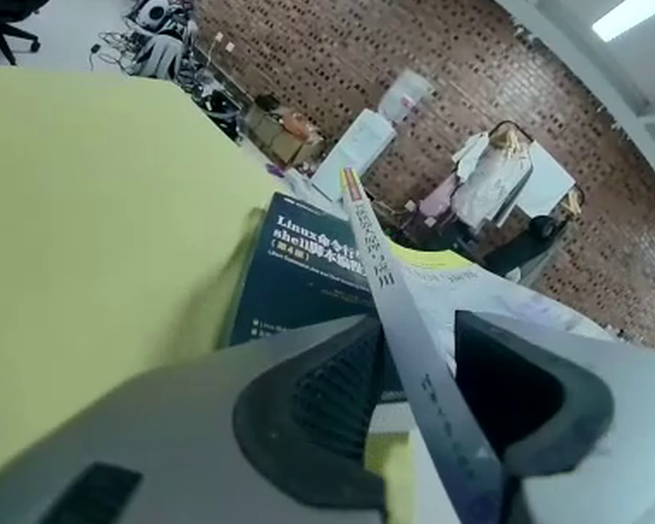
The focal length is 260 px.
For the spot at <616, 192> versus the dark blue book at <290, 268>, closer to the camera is the dark blue book at <290, 268>.
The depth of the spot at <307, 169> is 2.27m.
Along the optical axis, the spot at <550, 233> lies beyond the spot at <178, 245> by 1.08m.
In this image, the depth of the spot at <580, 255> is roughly 2.00m.
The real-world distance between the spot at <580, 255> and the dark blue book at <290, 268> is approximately 3.21m.
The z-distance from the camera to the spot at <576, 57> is 1.19m.
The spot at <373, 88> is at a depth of 2.08m.
